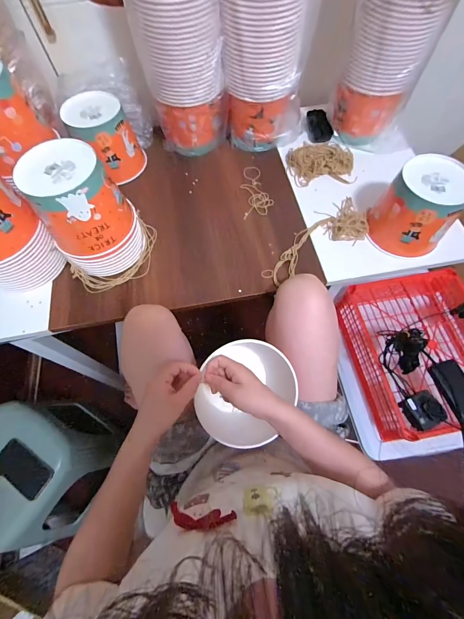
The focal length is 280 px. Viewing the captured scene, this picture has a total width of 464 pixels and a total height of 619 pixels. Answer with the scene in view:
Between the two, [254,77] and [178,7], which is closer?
[178,7]

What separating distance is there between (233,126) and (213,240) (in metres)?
0.32

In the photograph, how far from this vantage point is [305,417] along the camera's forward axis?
0.41 meters

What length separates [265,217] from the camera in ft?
2.18

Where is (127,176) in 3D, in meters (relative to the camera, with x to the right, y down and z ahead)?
(-0.260, -0.332, 0.709)

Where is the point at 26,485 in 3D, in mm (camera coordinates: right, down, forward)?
(-516, 442, 711)

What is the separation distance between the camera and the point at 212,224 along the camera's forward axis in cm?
66.8

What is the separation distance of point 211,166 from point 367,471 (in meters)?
0.73

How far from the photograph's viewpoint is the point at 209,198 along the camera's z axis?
2.293 feet

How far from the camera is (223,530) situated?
0.29 meters

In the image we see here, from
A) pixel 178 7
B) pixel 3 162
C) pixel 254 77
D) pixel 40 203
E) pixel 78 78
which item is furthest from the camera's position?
pixel 78 78

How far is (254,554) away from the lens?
0.892ft

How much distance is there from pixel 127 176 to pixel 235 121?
30.2 cm

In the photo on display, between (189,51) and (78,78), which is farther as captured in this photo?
(78,78)

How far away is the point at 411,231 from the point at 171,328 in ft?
1.63

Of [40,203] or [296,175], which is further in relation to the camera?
[296,175]

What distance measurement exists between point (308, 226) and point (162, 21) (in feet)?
1.52

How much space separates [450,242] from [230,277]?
524 mm

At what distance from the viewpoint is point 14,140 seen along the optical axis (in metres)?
0.53

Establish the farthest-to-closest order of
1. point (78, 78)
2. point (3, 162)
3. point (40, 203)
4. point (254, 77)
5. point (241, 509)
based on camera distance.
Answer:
point (78, 78)
point (254, 77)
point (3, 162)
point (40, 203)
point (241, 509)

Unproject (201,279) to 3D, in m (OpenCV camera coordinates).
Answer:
(-0.066, -0.063, 0.606)

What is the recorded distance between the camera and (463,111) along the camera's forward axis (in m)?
0.97

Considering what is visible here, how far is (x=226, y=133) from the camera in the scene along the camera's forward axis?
0.76 metres
